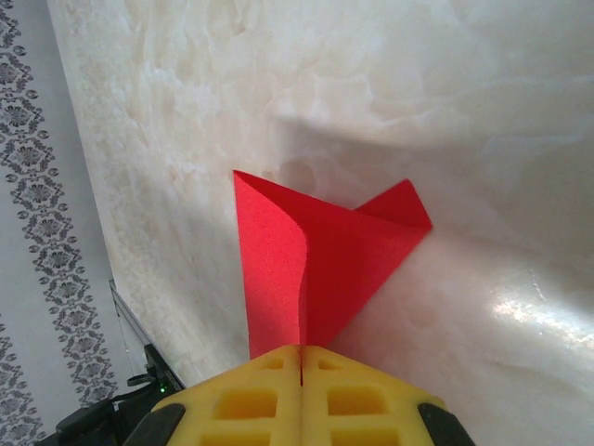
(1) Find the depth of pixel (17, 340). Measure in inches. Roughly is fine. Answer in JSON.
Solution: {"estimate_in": 24}
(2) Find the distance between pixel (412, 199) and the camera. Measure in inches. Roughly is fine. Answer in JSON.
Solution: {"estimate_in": 5}
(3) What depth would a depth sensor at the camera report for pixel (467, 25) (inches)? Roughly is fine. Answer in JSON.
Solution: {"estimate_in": 4}
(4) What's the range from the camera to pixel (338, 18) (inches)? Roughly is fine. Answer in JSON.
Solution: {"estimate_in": 5}
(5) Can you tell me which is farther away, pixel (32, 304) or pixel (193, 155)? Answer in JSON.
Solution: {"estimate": "pixel (32, 304)"}
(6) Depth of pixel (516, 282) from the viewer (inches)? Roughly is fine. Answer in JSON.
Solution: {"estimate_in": 4}
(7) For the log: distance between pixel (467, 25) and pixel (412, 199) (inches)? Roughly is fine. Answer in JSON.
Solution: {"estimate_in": 2}
